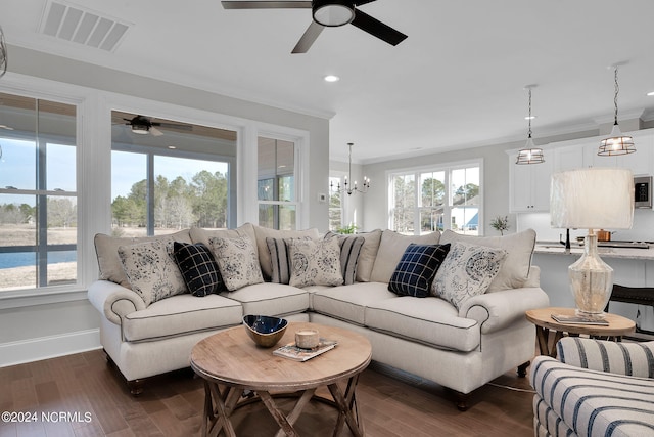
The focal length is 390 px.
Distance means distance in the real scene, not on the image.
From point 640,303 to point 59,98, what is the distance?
16.9 ft

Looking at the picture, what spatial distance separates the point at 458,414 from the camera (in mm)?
2238

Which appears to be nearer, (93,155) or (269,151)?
(93,155)

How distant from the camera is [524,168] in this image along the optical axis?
646 cm

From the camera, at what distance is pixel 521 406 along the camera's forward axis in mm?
2328

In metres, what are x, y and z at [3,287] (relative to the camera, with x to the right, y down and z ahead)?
(-2.65, 0.56, 3.19)

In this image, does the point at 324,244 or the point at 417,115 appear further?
the point at 417,115

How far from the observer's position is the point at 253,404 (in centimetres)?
231

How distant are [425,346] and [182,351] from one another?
1617 millimetres

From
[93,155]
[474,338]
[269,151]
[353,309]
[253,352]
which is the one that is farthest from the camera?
[269,151]

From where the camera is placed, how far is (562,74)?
12.9 feet

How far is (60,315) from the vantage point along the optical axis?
11.0 feet

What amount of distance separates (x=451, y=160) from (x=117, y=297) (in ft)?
22.4

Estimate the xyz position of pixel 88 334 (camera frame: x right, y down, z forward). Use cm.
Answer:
(-211, 102, 344)

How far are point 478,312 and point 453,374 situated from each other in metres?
0.39

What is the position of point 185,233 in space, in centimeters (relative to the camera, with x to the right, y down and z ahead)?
(-125, 14, 344)

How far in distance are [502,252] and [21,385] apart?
134 inches

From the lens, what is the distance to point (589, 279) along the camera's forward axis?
7.11 feet

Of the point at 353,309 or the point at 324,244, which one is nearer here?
the point at 353,309

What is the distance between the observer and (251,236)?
3.76 m

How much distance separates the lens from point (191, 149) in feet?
14.2

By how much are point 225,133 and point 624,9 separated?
12.4 ft

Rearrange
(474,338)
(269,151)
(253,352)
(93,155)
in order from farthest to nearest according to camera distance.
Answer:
(269,151) > (93,155) > (474,338) > (253,352)
